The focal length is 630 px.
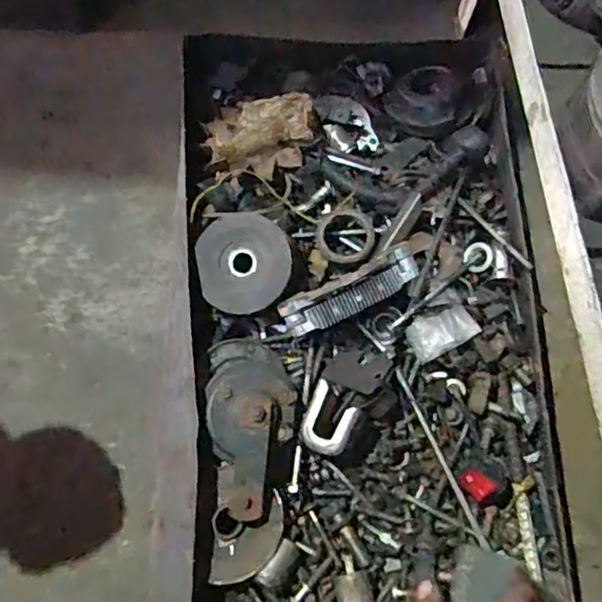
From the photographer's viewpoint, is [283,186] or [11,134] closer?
[283,186]

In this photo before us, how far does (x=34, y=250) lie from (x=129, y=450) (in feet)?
0.67

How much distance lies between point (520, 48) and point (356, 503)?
414 mm

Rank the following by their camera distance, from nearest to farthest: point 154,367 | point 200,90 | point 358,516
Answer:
point 358,516 → point 154,367 → point 200,90

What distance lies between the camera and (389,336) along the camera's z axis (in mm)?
518

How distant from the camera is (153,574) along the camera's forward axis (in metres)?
0.46

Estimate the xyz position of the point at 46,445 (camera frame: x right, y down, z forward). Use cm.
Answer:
(-19.4, 11.0, 51.4)

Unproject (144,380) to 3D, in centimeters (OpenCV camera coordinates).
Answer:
(-12.4, 6.2, 52.4)

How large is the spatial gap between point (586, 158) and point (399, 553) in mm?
316

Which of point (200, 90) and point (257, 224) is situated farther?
point (200, 90)

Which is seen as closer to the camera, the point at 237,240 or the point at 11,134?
the point at 237,240

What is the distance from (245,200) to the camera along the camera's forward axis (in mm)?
549

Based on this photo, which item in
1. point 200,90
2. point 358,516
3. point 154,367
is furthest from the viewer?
point 200,90

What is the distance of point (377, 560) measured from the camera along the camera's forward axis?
46.8cm

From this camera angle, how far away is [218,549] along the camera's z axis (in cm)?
45.4

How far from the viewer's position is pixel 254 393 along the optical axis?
466 millimetres

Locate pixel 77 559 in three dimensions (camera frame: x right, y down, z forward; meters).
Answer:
(-0.157, 0.182, 0.480)

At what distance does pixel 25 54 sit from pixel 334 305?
45.1 cm

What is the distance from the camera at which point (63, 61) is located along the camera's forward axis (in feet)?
2.18

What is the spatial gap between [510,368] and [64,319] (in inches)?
14.78

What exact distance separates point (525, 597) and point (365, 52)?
47.0cm

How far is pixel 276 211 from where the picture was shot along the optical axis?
54.9 cm

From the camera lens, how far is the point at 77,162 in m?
0.62
